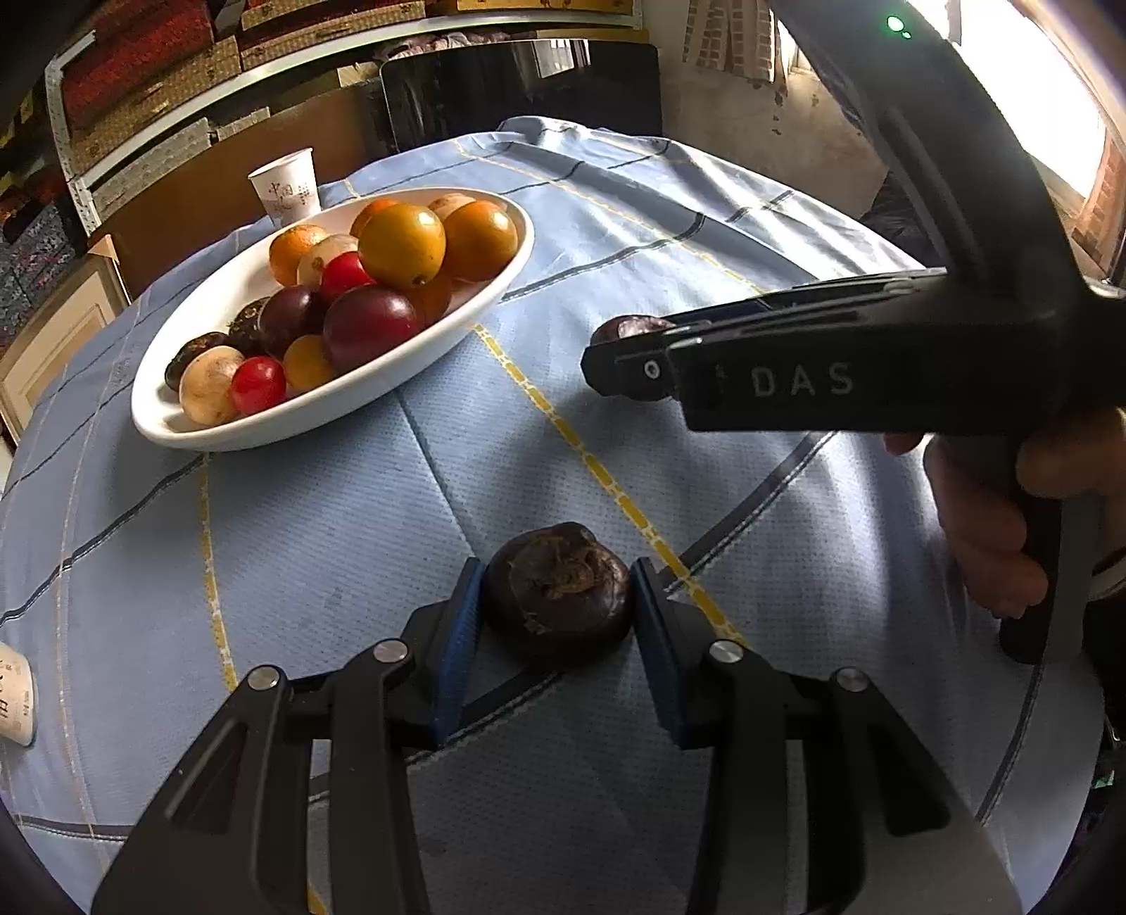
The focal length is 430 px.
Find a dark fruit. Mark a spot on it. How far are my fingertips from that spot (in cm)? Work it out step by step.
Where the fingertips would meet: pixel (556, 577), depth ≈ 13.1 cm
Dark fruit: pixel (553, 592), depth ≈ 10.6 cm
Ahead = object depth − fingertip depth = 10.6 − 13.1 = -2.5 cm
Right of the fingertips ≈ -0.1 cm
Down from the fingertips ≈ -0.3 cm
Total distance = √(ahead² + right² + down²) = √((-2.5)² + (-0.1)² + (-0.3)²) = 2.5 cm
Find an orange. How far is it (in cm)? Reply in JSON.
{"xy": [405, 236], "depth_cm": 14.5}
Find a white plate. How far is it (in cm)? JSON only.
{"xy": [244, 277], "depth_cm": 24.4}
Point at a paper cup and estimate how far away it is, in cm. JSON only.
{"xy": [283, 182], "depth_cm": 29.6}
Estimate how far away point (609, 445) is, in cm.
16.2
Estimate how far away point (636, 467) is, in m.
0.16
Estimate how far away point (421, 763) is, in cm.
9.8
